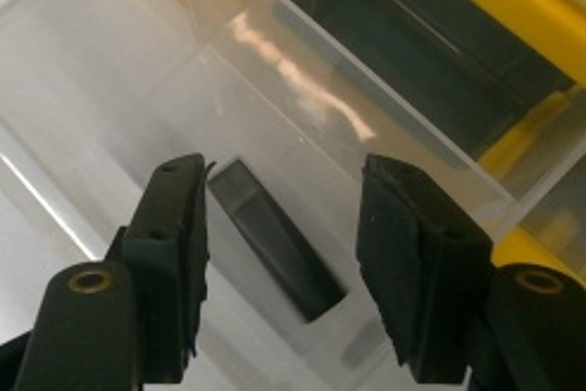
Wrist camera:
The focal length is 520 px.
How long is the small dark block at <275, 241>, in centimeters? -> 6.1 centimeters
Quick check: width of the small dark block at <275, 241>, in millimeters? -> 17 millimeters
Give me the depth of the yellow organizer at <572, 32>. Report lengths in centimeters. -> 10.0 centimeters
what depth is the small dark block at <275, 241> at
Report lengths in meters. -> 0.180 meters
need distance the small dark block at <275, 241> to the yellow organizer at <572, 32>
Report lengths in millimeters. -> 108 millimeters
